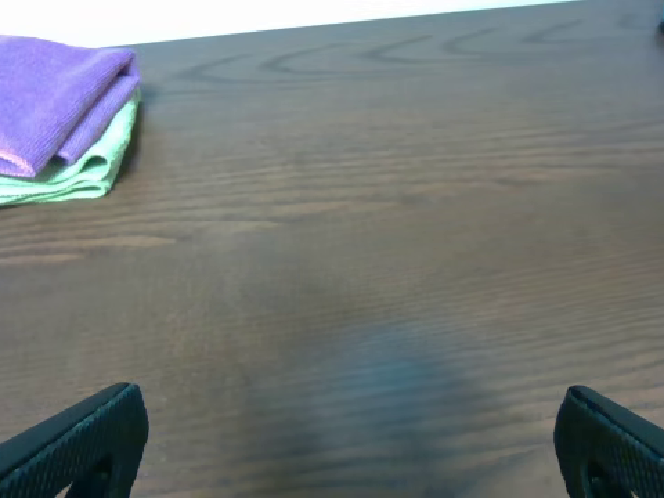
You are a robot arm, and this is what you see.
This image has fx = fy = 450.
Input: What's the range from the camera to the point at [545, 101] in centimetres?
Output: Roughly 42.4 centimetres
Input: i need the depth for the point at [595, 194]
Give it in centimetres.
Output: Roughly 32.9 centimetres
Input: How far is the point at [595, 194] away from the point at [650, 93] in centimetres?
Output: Roughly 18.9 centimetres
Input: distance the point at [119, 372] and the point at [545, 101]
Give it in centimetres.
Output: Roughly 42.3 centimetres
